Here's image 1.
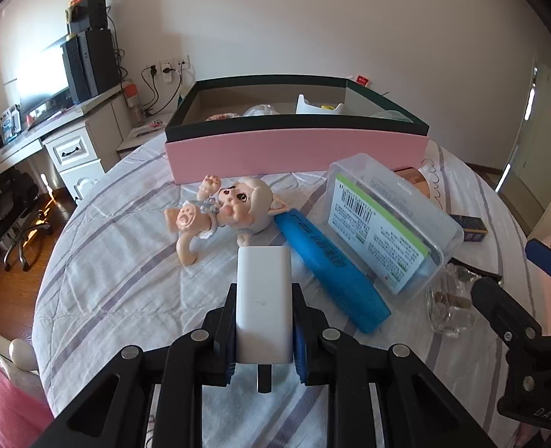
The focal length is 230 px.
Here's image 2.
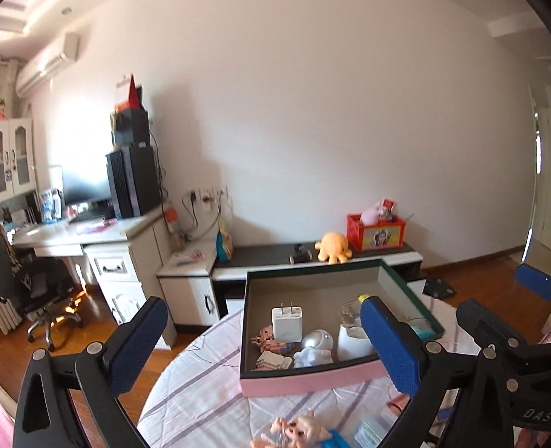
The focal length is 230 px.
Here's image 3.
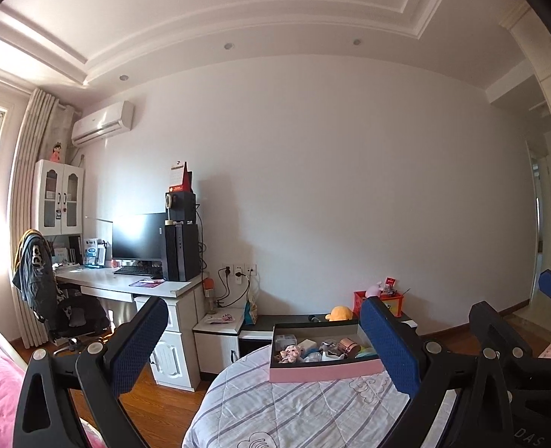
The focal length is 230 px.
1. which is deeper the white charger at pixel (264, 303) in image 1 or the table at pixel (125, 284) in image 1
table
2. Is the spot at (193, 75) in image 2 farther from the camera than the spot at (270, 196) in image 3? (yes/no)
no
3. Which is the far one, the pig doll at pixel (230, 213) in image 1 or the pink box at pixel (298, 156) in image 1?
pink box
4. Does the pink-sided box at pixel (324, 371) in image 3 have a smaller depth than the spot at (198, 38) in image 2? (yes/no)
yes
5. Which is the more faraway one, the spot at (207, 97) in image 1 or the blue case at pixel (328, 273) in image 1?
spot at (207, 97) in image 1
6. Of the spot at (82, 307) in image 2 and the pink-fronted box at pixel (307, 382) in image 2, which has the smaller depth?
pink-fronted box at pixel (307, 382) in image 2
